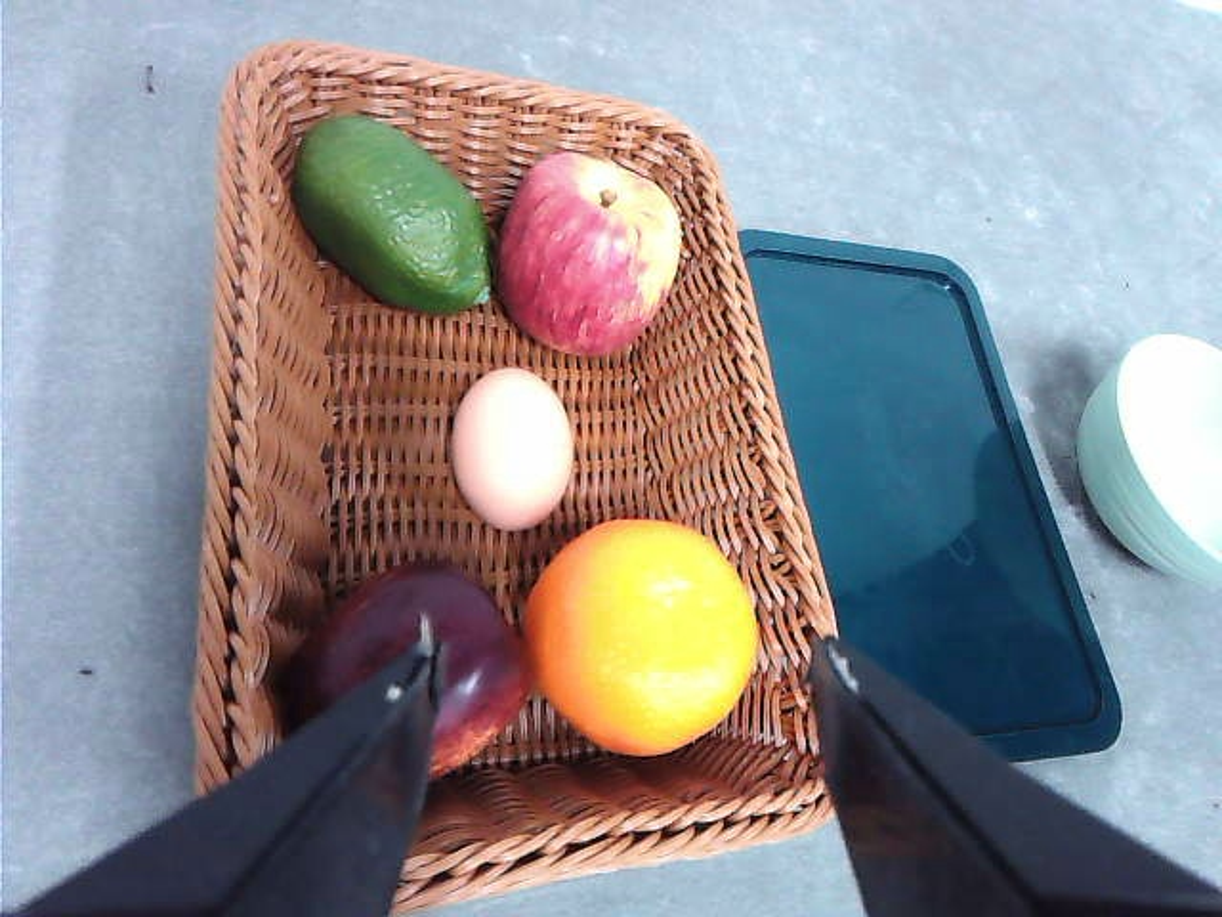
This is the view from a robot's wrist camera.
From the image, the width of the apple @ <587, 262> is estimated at 6.7 centimeters.
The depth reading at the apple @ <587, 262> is 31.9 centimeters.
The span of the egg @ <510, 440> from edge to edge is 4.4 centimeters.
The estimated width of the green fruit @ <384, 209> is 5.4 centimeters.
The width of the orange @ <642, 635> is 7.4 centimeters.
